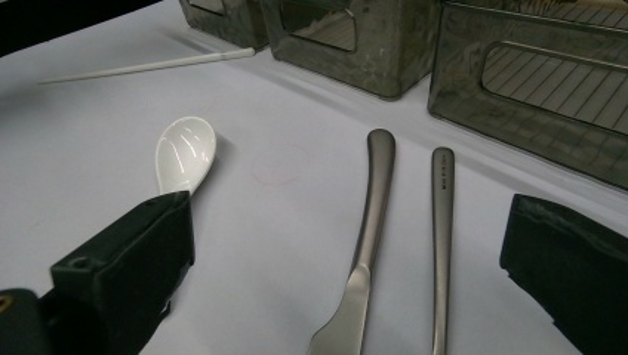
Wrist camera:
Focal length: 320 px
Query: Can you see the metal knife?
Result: Yes
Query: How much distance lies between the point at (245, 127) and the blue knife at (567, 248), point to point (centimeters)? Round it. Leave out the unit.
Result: Blue knife not visible
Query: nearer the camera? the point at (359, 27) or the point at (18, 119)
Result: point at (359, 27)
